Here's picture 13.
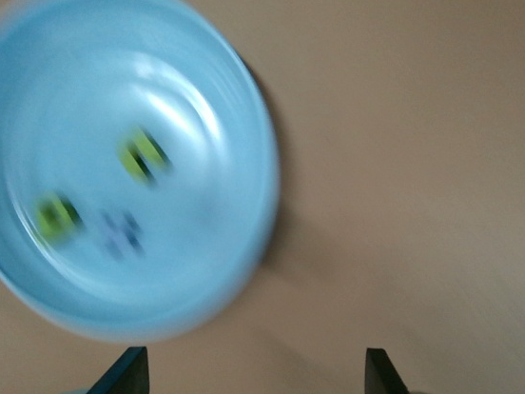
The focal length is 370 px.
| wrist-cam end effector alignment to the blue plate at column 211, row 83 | left by 0.028 meters, up by 0.140 meters |
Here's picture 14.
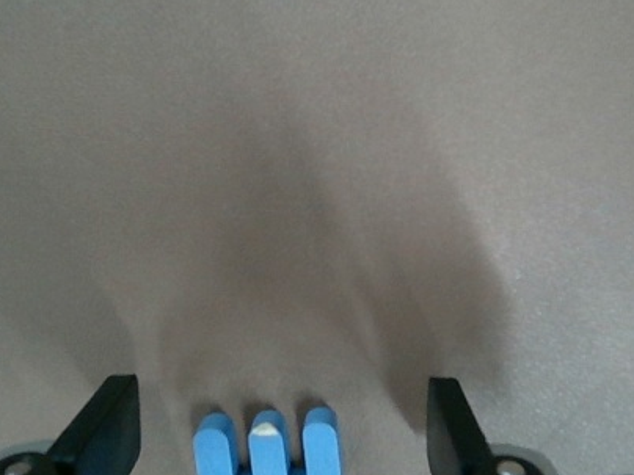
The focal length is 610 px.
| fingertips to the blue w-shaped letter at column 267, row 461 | 0.014 meters |
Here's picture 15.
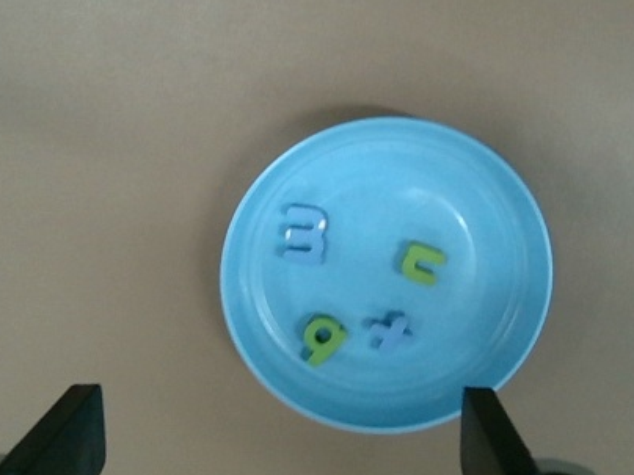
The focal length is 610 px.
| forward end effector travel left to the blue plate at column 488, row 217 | 0.213 meters |
